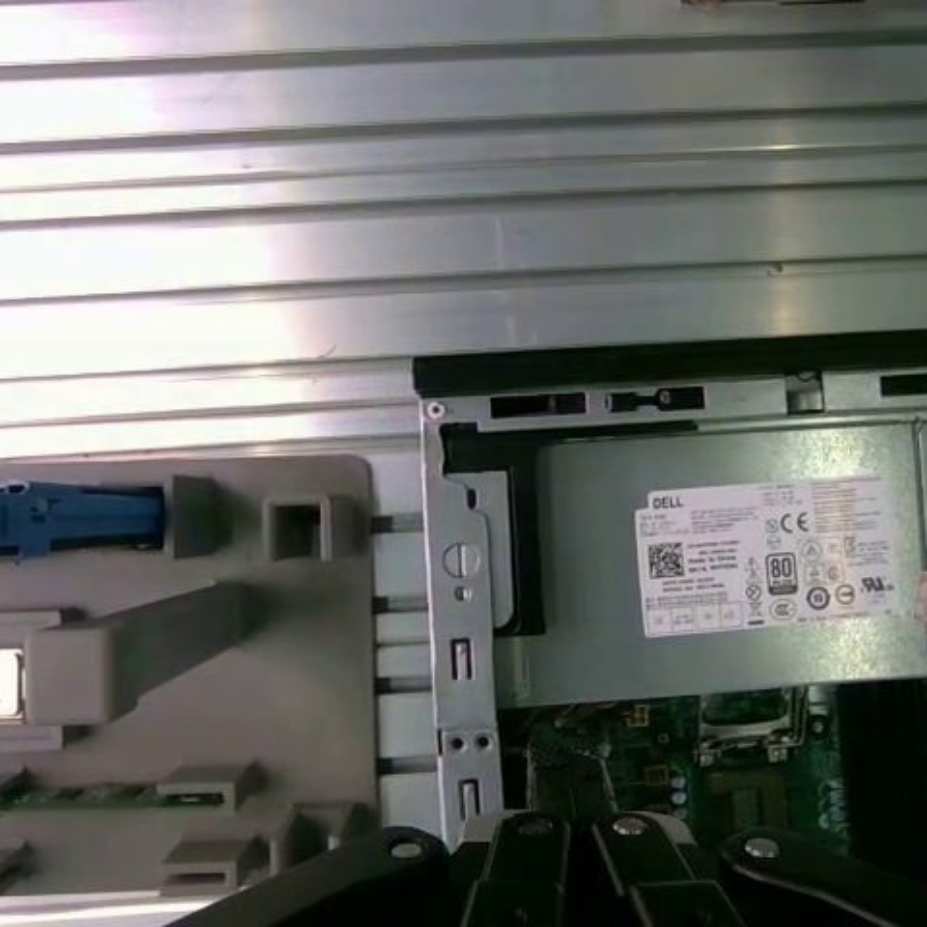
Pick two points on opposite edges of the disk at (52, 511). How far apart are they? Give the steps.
Actual size ≈ 2.3 cm
Edge pixels: (52, 483), (52, 551)
Size in pixels = 551 - 483 = 68 px
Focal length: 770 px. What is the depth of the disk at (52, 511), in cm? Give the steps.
Distance from the camera = focal length × actual size / size in pixels = 770 × 2.3 / 68 = 26.0 cm
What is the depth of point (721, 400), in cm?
21.5
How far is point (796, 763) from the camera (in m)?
0.36
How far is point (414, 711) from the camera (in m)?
0.38
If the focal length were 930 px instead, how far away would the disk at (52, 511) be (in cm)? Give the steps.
Distance from the camera = focal length × actual size / size in pixels = 930 × 2.3 / 68 = 31.5 cm
